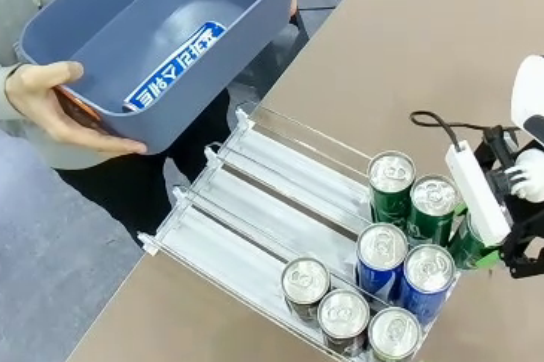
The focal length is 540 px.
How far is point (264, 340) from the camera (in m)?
0.650
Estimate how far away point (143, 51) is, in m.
0.611
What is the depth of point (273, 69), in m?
1.814
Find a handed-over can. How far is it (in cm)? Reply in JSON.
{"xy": [428, 271], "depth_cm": 50.9}
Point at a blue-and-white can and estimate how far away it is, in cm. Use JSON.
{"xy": [380, 242], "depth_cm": 53.2}
